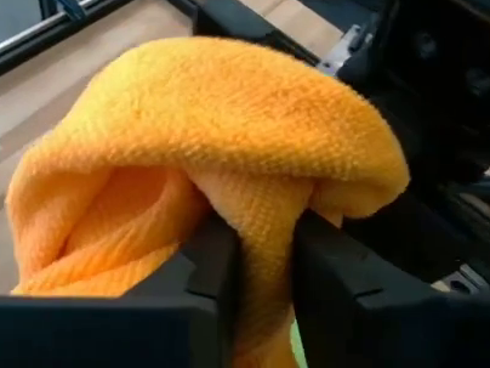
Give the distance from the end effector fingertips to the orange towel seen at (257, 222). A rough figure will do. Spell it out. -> one inch
